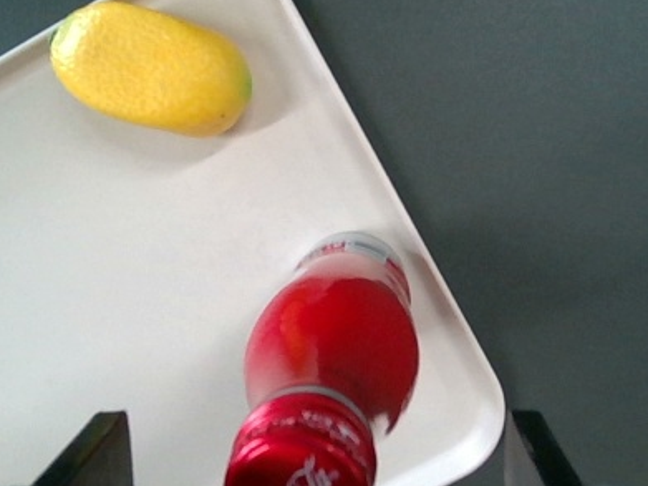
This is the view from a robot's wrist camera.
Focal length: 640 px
Please compute the straight-line distance between the tray at (x=15, y=286) and the lemon at (x=149, y=68).
Answer: 0.131 m
Where along the depth axis is the spot at (x=570, y=186), counting from the camera?
Answer: 0.288 m
Am I right that the tray at (x=15, y=286) is closer to the camera than the lemon at (x=149, y=68), or not? Return a boolean.
Answer: false
Out of the spot at (x=428, y=229) and the bottle at (x=330, y=435), which one is the farther away?
Answer: the spot at (x=428, y=229)
